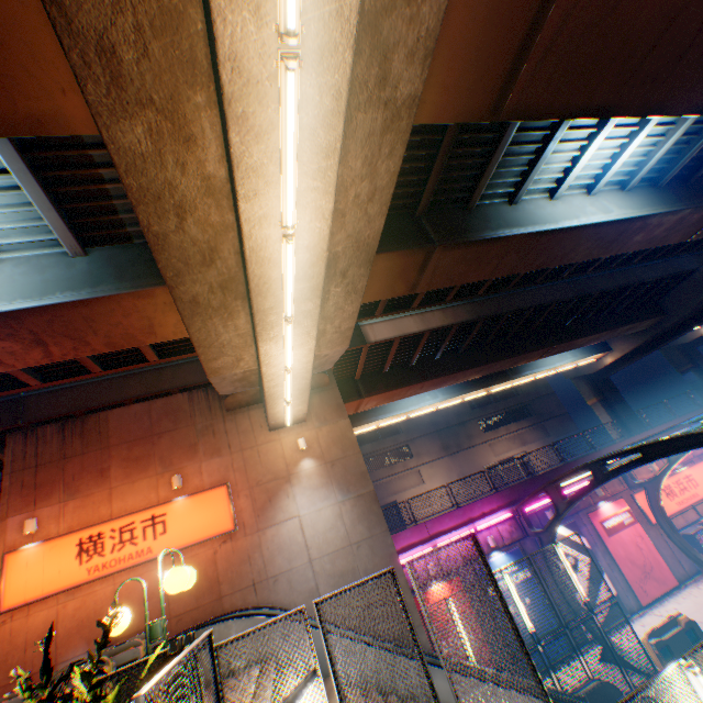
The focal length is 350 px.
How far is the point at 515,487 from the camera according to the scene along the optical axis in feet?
62.5

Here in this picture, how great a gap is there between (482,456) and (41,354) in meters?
42.2

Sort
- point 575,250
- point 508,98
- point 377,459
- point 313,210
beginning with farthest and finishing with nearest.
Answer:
point 377,459, point 575,250, point 508,98, point 313,210

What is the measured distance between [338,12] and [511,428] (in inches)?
1849

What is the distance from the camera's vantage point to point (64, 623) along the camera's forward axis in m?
10.5

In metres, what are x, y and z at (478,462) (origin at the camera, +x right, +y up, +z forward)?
(14.82, -13.02, 41.06)

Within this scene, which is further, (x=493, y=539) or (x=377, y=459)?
(x=377, y=459)

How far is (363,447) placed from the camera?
39875 millimetres

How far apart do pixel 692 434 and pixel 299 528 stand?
1237 centimetres

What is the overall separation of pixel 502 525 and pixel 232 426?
14.3 m

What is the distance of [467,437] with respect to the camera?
42.4m

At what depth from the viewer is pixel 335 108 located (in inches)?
174

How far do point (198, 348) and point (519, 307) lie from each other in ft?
57.9

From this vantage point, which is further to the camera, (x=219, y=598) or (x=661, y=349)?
(x=661, y=349)

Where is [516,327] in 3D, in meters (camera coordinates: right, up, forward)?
(10.40, 1.49, 22.11)

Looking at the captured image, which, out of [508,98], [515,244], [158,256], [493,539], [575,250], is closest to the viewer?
[158,256]

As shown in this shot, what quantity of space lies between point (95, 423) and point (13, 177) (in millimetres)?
9843

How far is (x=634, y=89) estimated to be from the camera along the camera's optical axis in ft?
25.0

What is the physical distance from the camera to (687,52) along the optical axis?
23.8ft

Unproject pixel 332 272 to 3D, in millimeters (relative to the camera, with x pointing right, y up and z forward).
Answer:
(-443, 1808, 8094)

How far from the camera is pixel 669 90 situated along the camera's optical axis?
7.97 m

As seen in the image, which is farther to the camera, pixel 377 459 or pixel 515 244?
pixel 377 459

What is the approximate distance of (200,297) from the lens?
24.0ft
